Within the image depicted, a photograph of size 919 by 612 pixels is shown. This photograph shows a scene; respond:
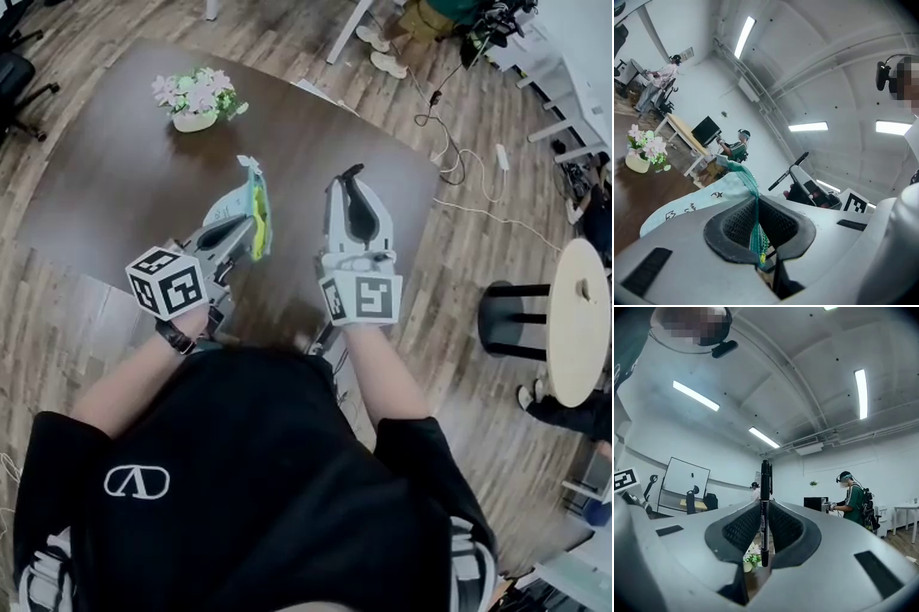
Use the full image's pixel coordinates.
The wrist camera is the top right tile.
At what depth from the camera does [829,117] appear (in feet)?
7.916

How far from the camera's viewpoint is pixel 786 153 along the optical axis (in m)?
4.534

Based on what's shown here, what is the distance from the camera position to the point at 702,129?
142.8cm

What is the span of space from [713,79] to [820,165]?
251.56 inches

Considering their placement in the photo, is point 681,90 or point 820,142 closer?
point 681,90

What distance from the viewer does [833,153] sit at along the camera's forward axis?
337.1cm

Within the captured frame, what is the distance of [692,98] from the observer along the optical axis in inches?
88.78

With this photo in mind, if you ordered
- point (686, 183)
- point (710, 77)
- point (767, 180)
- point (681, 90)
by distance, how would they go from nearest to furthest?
point (686, 183) → point (681, 90) → point (710, 77) → point (767, 180)

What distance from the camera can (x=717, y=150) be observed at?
3.005 m

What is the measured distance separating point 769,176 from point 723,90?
416.1 centimetres

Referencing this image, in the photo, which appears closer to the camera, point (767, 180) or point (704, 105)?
point (704, 105)

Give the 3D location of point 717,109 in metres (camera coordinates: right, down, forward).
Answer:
(-1.741, -1.556, 2.769)

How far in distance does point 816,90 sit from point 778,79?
1.186m

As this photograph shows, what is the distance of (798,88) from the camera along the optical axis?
2321 mm

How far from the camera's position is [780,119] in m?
3.650

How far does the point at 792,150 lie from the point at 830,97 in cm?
290.2

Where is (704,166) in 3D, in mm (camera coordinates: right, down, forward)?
(-1943, 469, 2415)
